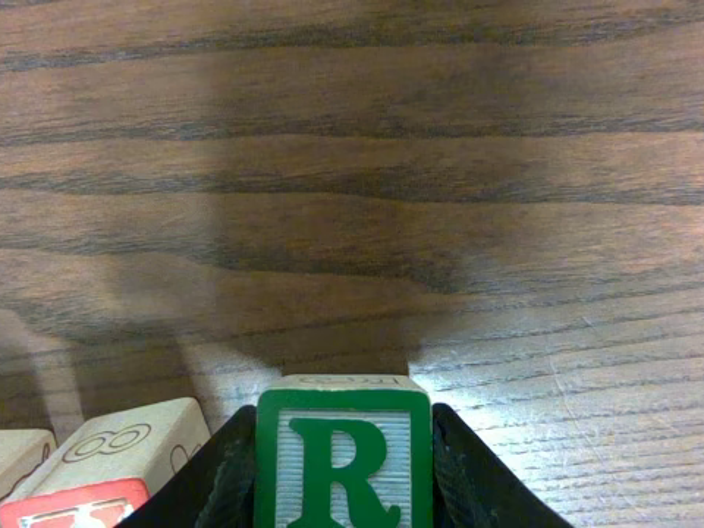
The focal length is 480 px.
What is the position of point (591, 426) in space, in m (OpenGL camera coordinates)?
(0.057, -0.038, -0.114)

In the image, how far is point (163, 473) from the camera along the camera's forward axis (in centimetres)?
9.1

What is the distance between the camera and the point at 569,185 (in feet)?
0.336

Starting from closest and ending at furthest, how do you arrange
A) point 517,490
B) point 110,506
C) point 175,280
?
point 517,490
point 110,506
point 175,280

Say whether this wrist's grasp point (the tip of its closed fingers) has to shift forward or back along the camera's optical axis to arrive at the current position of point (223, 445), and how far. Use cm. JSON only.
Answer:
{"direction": "back", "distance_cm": 2.1}

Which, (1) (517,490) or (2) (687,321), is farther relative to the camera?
(2) (687,321)

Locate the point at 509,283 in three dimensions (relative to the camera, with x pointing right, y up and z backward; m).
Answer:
(0.035, -0.004, -0.107)

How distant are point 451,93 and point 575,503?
0.103 meters

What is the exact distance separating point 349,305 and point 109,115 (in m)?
0.066

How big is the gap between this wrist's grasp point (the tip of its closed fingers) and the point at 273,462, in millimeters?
17

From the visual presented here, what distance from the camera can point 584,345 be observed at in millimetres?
110

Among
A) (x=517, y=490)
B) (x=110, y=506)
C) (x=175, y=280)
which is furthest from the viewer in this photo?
(x=175, y=280)

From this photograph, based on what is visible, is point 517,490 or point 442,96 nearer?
point 517,490

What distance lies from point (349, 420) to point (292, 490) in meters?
0.015

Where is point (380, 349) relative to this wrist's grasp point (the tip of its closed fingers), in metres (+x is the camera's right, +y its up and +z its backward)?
(0.011, 0.014, -0.015)

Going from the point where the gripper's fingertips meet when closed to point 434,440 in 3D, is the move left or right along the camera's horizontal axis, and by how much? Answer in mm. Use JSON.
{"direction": "right", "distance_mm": 18}

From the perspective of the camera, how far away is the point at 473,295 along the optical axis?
0.108 metres

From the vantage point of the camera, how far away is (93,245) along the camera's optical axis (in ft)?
0.345

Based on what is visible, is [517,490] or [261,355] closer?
[517,490]

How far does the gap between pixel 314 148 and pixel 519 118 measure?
0.043 m

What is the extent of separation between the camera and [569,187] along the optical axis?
0.336 ft

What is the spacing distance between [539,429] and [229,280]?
0.081 metres

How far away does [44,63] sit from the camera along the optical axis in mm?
97

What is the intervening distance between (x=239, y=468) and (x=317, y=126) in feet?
0.220

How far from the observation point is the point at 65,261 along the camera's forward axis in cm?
10.6

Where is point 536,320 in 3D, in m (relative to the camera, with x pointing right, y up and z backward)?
(0.041, -0.013, -0.109)

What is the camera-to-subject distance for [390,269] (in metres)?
0.106
